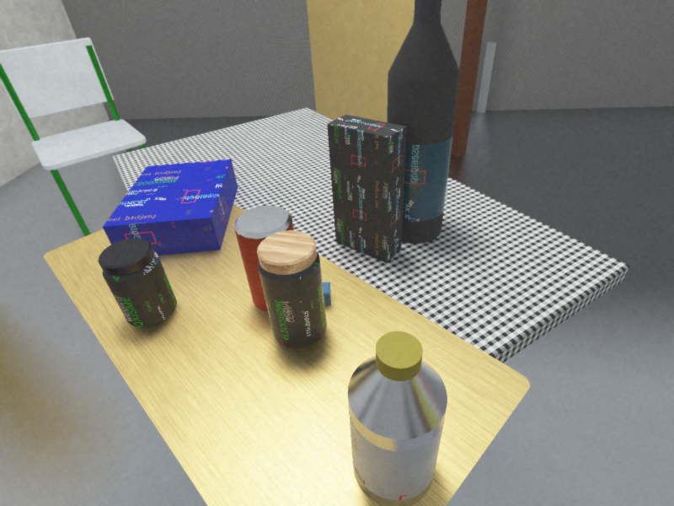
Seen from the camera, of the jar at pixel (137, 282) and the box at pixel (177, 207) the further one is the box.
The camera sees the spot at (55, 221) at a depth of 2240 millimetres.
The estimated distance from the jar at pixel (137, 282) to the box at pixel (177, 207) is 190 millimetres.
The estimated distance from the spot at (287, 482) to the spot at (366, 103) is 1737 millimetres.
